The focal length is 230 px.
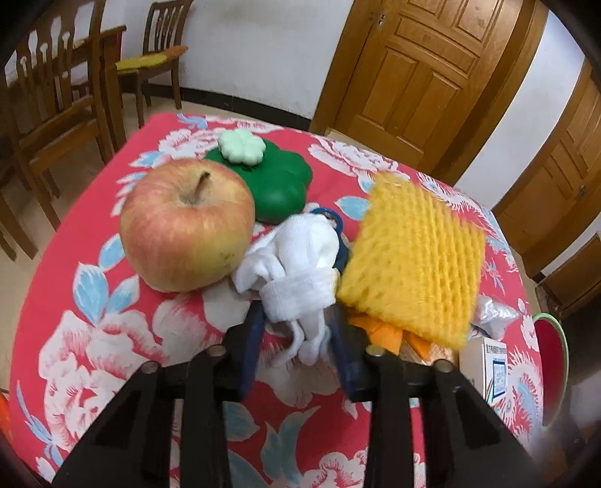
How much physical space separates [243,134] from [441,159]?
62.33 inches

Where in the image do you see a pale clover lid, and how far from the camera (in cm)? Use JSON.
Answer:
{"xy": [242, 147], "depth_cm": 15.6}

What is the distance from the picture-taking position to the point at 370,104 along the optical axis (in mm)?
1268

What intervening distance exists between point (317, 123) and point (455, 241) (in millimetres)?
1397

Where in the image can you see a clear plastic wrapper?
(492, 311)

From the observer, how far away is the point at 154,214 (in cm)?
8.0

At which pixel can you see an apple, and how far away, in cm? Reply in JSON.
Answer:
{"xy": [188, 225], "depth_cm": 8.5}

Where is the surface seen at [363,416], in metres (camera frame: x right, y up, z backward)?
(0.038, -0.099, -0.106)

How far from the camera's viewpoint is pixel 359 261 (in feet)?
0.355

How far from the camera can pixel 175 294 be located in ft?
0.406

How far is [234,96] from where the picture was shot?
128.5 cm

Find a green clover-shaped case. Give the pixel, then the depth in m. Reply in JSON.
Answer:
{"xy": [278, 180], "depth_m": 0.164}

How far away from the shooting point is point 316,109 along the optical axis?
47.50 inches

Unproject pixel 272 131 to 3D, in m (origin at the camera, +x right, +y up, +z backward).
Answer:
(-0.030, 0.143, -0.256)

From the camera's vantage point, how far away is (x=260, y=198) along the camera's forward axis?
155mm

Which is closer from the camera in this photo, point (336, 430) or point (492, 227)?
point (336, 430)

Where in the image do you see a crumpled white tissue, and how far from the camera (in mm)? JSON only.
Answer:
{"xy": [296, 270], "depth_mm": 106}

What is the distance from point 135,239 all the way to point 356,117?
5.404ft

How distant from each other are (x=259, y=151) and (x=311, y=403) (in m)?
0.173

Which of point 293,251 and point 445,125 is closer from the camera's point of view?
point 293,251

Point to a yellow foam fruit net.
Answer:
(413, 262)

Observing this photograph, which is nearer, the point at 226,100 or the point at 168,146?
the point at 168,146

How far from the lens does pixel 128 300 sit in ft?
0.366
